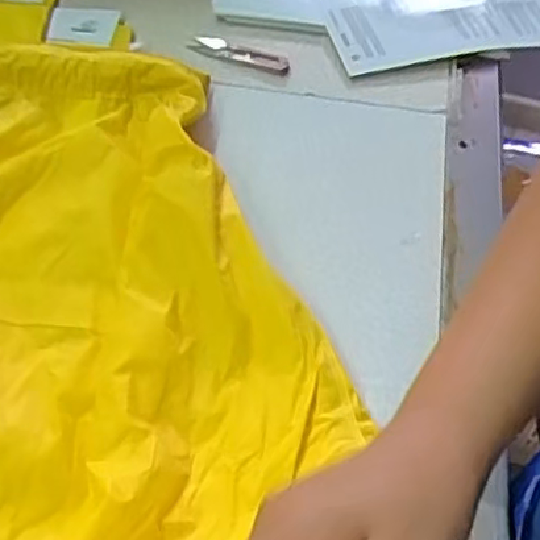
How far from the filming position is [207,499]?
1.570 ft

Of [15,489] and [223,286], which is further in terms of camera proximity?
[223,286]

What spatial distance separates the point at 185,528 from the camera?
46.7 centimetres

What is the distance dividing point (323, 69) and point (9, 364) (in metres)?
0.408

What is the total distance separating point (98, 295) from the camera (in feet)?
1.810

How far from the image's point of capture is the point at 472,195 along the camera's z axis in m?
0.656

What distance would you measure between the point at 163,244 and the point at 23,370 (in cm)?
12.7

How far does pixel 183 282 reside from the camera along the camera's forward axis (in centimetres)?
54.7

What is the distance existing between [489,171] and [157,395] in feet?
1.215

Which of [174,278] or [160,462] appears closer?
[160,462]

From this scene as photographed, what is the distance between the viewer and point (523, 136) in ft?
4.848

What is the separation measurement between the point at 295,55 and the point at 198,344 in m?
0.352

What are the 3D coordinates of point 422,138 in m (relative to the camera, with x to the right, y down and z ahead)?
(0.143, -0.123, 0.711)

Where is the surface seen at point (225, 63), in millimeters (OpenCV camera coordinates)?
(-41, -196, 732)

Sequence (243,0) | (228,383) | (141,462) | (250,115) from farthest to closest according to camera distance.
(243,0) → (250,115) → (228,383) → (141,462)

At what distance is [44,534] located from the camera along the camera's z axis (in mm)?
460

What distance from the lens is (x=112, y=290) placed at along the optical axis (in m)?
0.551

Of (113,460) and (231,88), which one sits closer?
(113,460)

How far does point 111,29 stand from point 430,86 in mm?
314

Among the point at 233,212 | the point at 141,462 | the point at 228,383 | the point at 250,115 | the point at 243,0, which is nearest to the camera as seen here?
the point at 141,462

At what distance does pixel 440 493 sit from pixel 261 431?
244mm

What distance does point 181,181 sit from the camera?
563 mm

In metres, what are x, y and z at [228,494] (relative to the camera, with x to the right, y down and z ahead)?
(-0.026, 0.140, 0.477)
